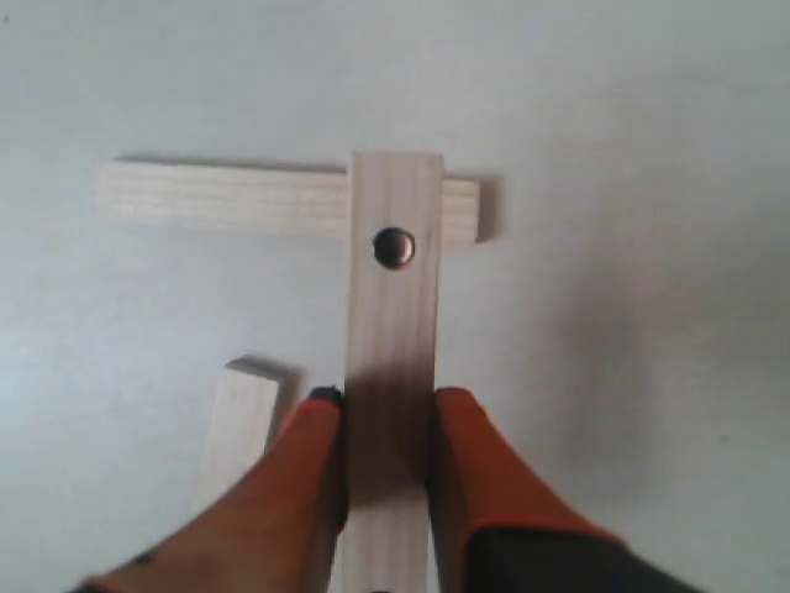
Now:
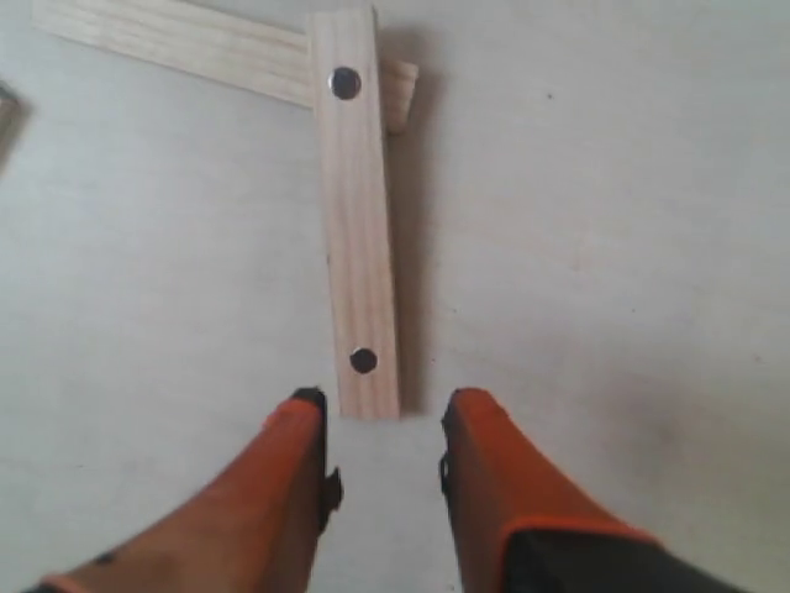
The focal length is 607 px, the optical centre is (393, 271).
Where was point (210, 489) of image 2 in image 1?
on the gripper
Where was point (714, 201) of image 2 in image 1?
out of view
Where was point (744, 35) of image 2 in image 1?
out of view
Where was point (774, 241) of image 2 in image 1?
out of view
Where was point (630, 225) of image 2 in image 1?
out of view
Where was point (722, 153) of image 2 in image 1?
out of view
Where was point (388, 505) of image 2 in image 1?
out of view
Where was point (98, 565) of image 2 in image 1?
on the gripper
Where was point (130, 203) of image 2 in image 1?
hidden
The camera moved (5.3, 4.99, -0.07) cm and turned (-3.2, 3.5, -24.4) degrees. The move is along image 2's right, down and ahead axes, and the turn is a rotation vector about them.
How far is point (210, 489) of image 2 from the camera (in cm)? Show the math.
In image 1: it moves with the camera, so can't triangulate
Depth ≈ 7.9 cm
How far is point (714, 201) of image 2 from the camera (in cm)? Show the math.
In image 1: out of view, so can't triangulate
Depth ≈ 15.9 cm
